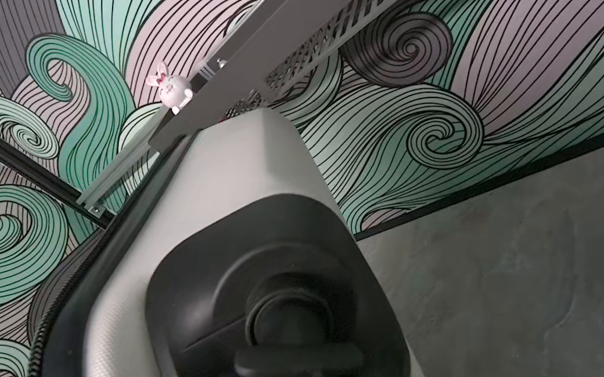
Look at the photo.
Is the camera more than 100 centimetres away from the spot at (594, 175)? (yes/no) No
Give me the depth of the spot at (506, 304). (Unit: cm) 45.4 centimetres or so.
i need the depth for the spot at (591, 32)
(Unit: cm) I'd say 44.0 centimetres.
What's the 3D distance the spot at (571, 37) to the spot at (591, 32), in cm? It's about 1.9 centimetres.
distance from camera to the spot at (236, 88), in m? I'd estimate 0.386 metres.
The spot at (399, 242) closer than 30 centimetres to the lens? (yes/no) No
